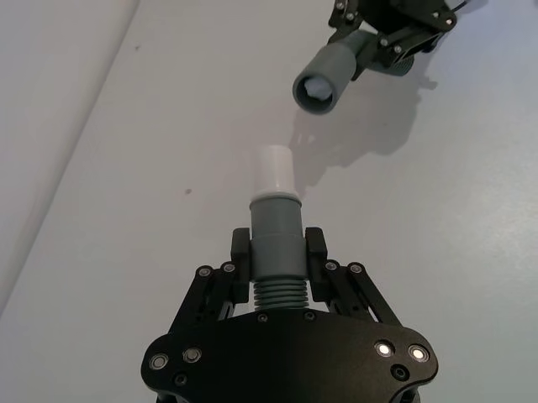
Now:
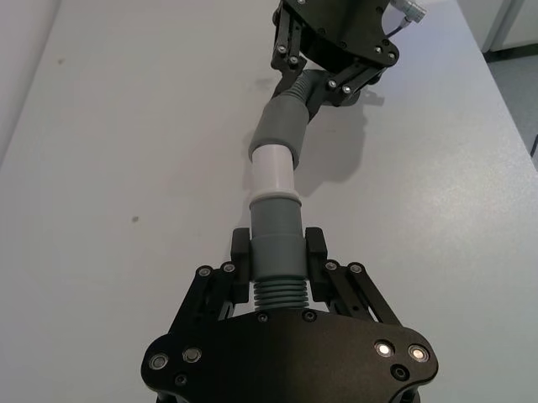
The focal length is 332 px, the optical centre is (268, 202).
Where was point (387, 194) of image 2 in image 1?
[432, 183]
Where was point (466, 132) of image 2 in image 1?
[530, 125]
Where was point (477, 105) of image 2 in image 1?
out of view
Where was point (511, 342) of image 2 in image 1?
out of view
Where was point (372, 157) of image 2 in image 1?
[420, 145]
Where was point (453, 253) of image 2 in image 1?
[497, 251]
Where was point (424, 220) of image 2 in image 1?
[468, 213]
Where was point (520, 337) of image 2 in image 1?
out of view
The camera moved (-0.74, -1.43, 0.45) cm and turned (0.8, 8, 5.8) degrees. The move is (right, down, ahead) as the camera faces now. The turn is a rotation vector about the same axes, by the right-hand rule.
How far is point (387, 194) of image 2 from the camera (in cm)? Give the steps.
Match in image 1: (432, 183)
Lens distortion: small
Without the rotation = (432, 183) rotated by (-0.8, -8, -5.8) degrees = (375, 175)
Disparity in y = 175 - 194 = -19 px
Pixels from centre = 175 - 202 = -27 px
Depth = (focal length * move down - pixels from centre * move ahead) / disparity = (332 * (-1.43) - (-27) * 0.45) / (-19) = (-474.76 - (-12.15)) / (-19) = -462.61 / (-19) = 24.3 cm
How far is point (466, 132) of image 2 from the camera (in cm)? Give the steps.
Match in image 1: (530, 125)
Lens distortion: small
Without the rotation = (530, 125) rotated by (-0.8, -8, -5.8) degrees = (453, 115)
Disparity in y = 115 - 132 = -17 px
Pixels from centre = 115 - 202 = -87 px
Depth = (focal length * move down - pixels from centre * move ahead) / disparity = (332 * (-1.43) - (-87) * 0.45) / (-17) = (-474.76 - (-39.15)) / (-17) = -435.61 / (-17) = 25.6 cm
